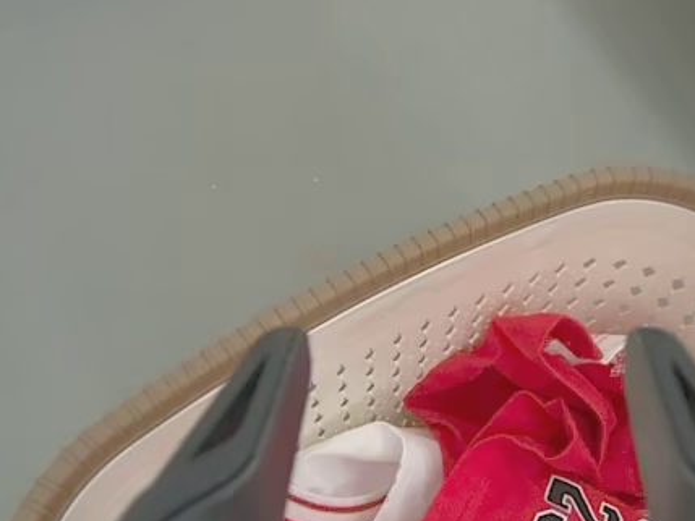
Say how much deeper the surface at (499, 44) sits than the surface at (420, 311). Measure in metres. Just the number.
0.19
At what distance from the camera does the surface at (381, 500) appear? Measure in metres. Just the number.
0.27
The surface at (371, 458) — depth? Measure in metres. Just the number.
0.27
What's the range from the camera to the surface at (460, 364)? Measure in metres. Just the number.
0.28
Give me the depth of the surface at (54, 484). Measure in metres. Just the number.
0.20
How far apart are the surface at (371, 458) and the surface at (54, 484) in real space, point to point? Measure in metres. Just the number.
0.11
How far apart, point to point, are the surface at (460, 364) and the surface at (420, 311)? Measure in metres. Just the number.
0.04
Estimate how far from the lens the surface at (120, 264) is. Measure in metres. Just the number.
0.36
